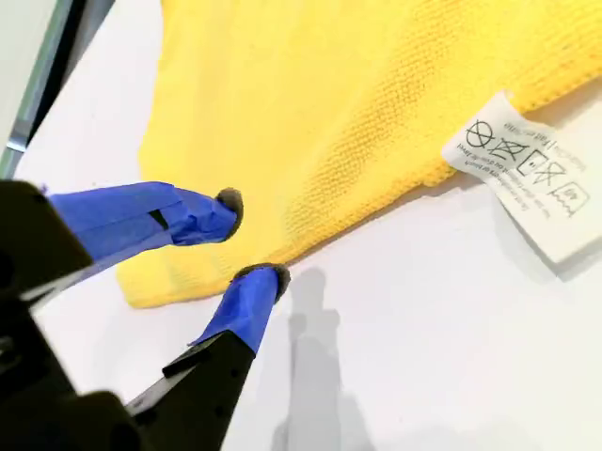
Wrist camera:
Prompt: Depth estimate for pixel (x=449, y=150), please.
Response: 13 cm

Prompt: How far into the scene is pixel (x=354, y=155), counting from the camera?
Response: 17 cm

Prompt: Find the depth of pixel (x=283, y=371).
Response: 18 cm

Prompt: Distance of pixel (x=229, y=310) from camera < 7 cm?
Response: no

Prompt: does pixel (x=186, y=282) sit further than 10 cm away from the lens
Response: yes

